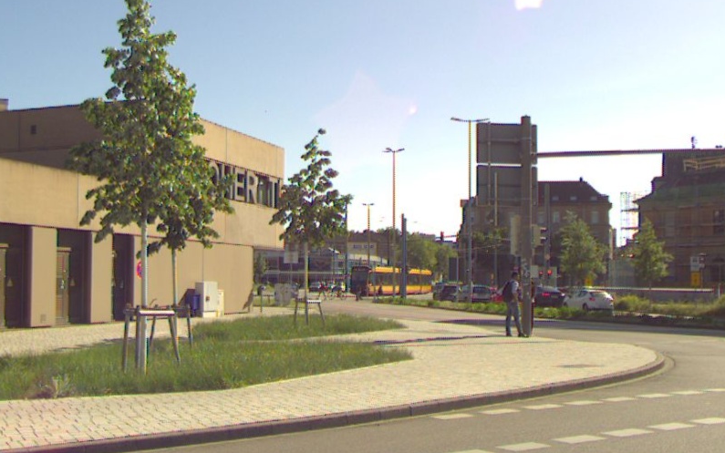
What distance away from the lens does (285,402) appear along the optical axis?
9794 mm

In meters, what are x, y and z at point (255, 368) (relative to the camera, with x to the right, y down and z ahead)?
(-1.59, 2.01, 13.05)

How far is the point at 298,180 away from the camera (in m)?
26.0

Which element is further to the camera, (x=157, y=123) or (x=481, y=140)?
(x=481, y=140)

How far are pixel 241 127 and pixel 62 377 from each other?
28334 mm

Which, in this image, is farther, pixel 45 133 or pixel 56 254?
pixel 45 133

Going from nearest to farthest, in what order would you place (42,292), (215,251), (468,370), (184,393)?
1. (184,393)
2. (468,370)
3. (42,292)
4. (215,251)

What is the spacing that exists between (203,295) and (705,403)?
2549 centimetres

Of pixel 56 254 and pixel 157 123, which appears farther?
pixel 56 254

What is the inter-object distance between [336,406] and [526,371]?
460cm

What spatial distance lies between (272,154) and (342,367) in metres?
28.8

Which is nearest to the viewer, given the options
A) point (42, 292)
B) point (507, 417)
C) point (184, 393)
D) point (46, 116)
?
point (507, 417)

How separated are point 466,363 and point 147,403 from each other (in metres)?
6.44

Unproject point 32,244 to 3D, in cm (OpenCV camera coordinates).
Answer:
(-950, 50, 2488)

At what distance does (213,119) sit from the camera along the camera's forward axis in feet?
120

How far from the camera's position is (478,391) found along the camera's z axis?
11.4m

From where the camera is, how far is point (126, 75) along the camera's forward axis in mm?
13038

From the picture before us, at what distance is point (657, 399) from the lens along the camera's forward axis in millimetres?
11048

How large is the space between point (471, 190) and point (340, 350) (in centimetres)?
1165

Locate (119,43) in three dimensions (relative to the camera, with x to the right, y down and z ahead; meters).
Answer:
(-3.68, -2.67, 13.30)

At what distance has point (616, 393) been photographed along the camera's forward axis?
37.7 feet

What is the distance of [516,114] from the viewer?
89.1 ft

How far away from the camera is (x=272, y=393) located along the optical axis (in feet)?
35.0
